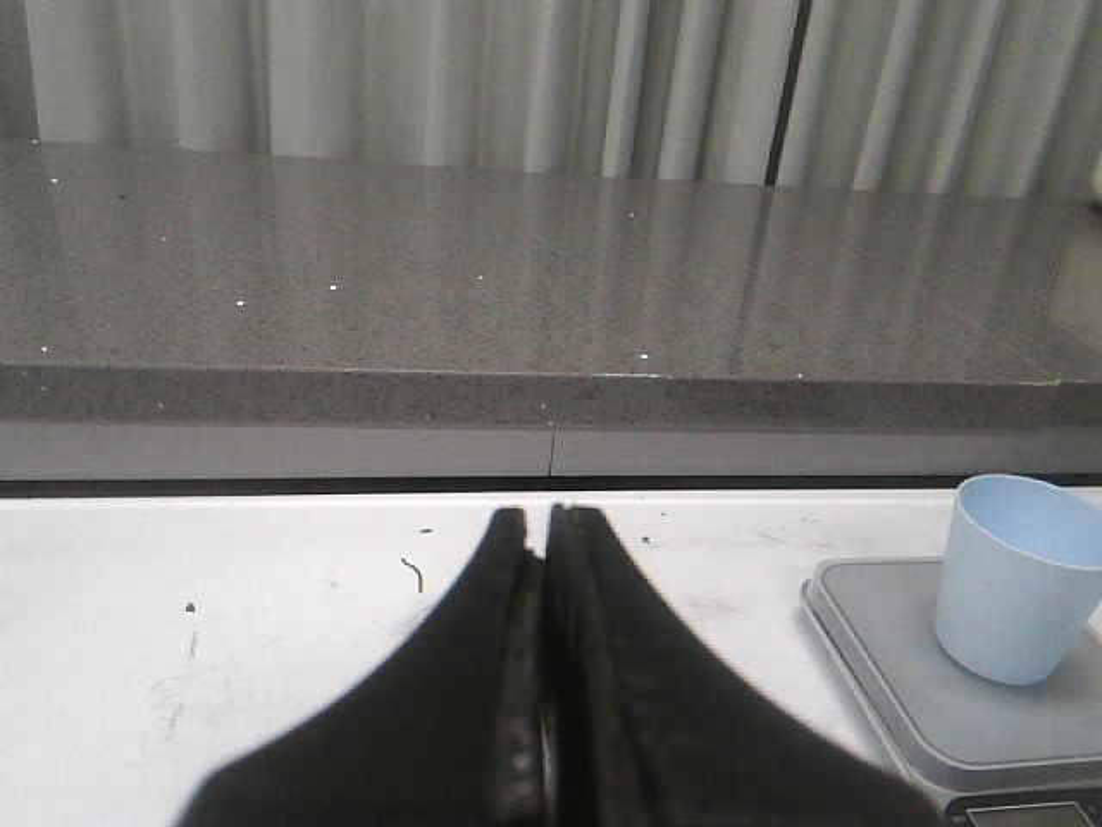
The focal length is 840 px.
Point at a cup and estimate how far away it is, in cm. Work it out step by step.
Location: (1020, 590)
Edge pixels: (1005, 683), (1038, 481)
Span in the image = sqrt((1038 - 1005)**2 + (683 - 481)**2) = 205 px
Actual span ~ 10.1 cm
Distance from the camera = focal length * actual span / span in the image = 840 * 10.1 / 205 = 41.4 cm
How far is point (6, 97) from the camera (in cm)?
108.0
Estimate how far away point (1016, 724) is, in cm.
39.9
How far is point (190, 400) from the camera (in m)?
0.55
